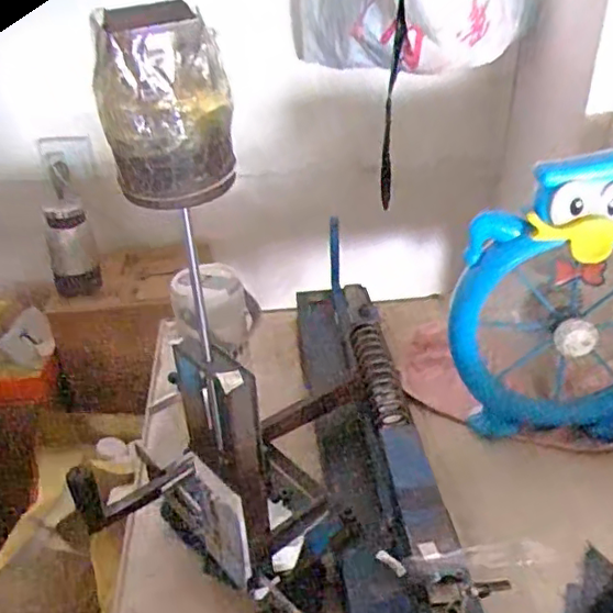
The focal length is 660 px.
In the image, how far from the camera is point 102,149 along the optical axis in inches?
41.65

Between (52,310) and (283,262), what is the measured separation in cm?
47.8

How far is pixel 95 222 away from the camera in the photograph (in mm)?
1215

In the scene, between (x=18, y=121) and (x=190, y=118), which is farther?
(x=18, y=121)

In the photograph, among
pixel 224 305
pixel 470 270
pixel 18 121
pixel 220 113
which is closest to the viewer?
pixel 220 113

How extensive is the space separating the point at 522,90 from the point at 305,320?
0.593 meters

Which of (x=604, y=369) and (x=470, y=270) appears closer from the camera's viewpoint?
(x=470, y=270)

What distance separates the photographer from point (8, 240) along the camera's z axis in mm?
1217

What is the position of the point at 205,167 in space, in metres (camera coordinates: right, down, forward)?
(-0.048, -0.066, 0.312)

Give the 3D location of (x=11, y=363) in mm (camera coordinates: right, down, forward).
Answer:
(-568, 109, 1256)

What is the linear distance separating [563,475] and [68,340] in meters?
0.901

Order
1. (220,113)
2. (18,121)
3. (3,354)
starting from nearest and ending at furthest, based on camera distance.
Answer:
(220,113) → (18,121) → (3,354)

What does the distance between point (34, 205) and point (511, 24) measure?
83.6cm

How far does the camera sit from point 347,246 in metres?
1.384

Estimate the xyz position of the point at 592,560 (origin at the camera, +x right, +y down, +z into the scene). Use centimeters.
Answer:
(25.2, 22.4, 58.0)

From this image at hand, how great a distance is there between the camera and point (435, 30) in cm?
84.6

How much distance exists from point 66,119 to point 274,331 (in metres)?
0.497

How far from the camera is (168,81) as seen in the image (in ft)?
0.949

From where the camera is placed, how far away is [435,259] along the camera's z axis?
1415 millimetres

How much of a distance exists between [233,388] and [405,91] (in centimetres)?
76.0

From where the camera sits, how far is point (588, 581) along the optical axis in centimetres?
56.8

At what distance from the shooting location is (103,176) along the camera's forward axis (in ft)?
3.682

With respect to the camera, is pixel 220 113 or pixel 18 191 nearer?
pixel 220 113
